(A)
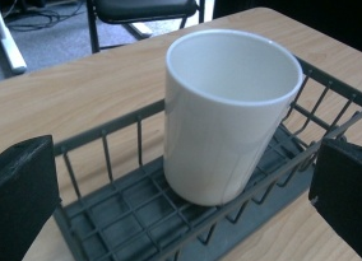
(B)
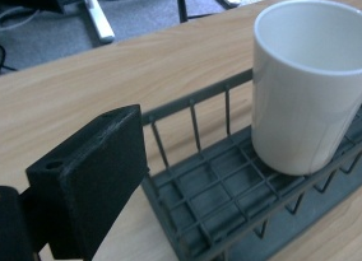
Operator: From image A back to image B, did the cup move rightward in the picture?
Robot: Yes.
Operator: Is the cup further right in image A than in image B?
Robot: No.
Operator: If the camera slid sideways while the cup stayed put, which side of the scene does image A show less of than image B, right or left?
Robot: Left.
